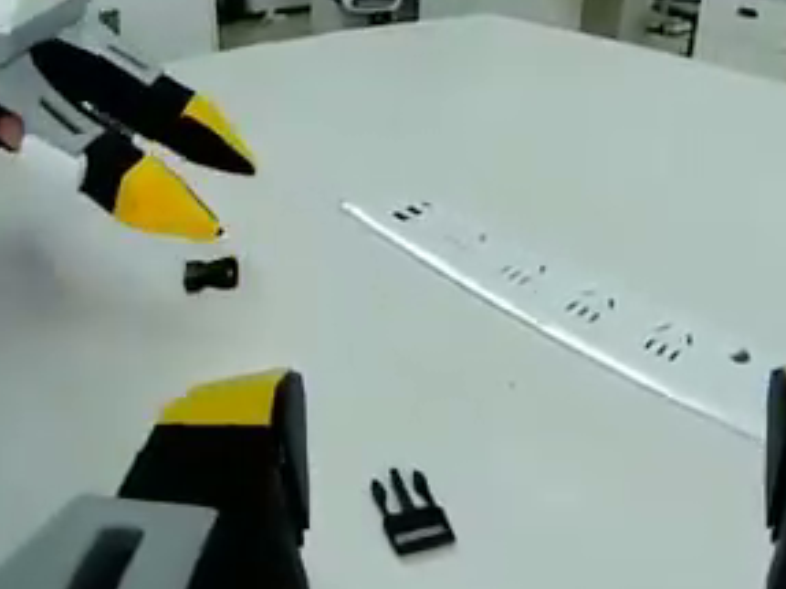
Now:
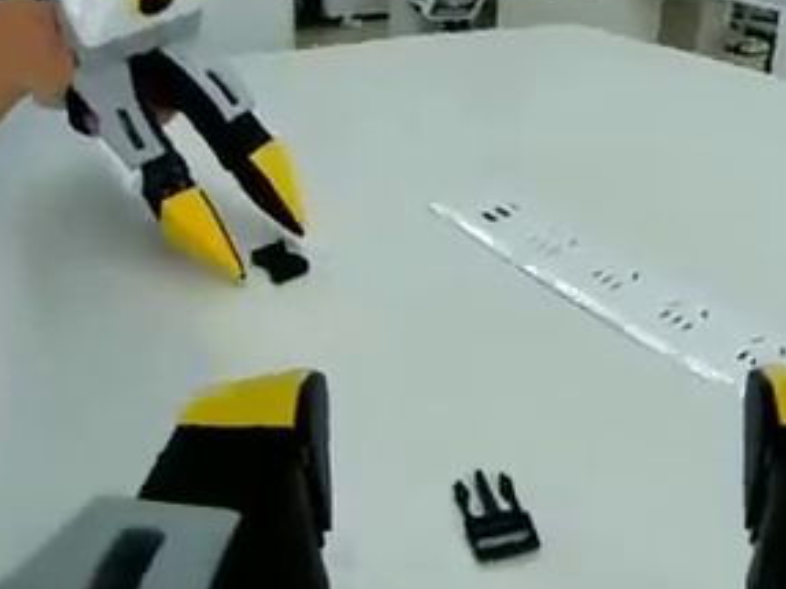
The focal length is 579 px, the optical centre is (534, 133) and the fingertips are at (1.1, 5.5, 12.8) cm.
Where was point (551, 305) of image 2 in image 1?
[465, 304]
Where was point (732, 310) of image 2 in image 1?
[643, 299]
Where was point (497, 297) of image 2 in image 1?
[411, 297]
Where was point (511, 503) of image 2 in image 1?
[426, 499]
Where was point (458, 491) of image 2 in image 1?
[375, 489]
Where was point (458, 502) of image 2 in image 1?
[376, 500]
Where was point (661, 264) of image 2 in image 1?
[577, 255]
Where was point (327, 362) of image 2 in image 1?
[295, 364]
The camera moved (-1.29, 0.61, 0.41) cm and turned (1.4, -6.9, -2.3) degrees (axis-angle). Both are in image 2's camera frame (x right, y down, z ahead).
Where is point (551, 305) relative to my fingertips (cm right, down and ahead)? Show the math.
Match in image 1: (465, 304)
Lens distortion: too large to triangulate
Estimated depth ≈ 26.6 cm
Right of the camera ≈ 0.8 cm
Down from the camera ≈ 8.2 cm
Offset = (right, down, depth) − fingertips = (0.8, 8.2, 26.6) − (1.1, 5.5, 12.8) = (-0.3, 2.7, 13.8) cm
Would the fingertips close on that exact spot? no
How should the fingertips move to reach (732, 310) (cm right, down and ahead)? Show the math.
Match in image 1: (643, 299)
Lens distortion: too large to triangulate
Estimated depth ≈ 25.9 cm
Right of the camera ≈ 9.6 cm
Down from the camera ≈ 8.6 cm
Offset = (right, down, depth) − fingertips = (9.6, 8.6, 25.9) − (1.1, 5.5, 12.8) = (8.5, 3.1, 13.1) cm
Would the fingertips close on that exact spot? no
